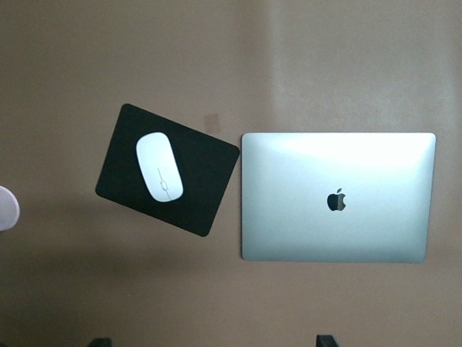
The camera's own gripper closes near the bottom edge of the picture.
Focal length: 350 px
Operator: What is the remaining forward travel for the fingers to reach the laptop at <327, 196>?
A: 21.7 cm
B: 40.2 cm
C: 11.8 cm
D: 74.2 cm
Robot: B: 40.2 cm
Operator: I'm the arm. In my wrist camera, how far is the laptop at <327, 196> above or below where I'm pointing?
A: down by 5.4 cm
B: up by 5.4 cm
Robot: B: up by 5.4 cm
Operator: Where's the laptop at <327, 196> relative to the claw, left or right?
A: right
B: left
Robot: A: right
